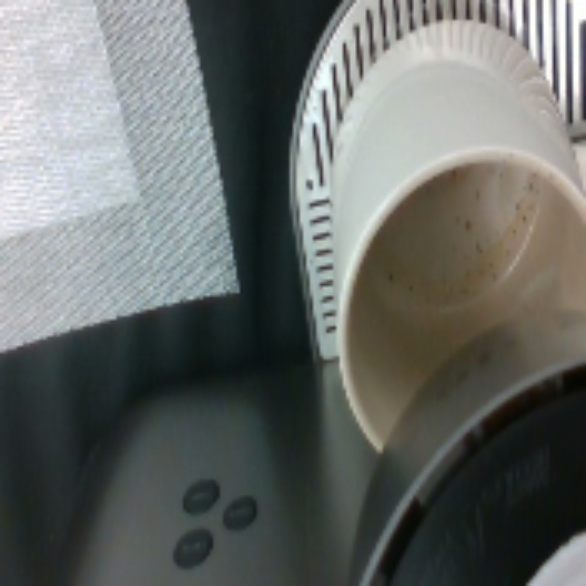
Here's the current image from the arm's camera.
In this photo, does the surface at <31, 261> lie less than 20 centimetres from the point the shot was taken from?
no
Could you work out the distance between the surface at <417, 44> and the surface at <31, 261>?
Just about 21.0 centimetres.
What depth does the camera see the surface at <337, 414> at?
Its depth is about 37.0 centimetres.
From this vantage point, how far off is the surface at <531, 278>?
35.0 centimetres, roughly.
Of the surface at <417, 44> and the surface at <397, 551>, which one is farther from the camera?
The surface at <417, 44> is the farther one.
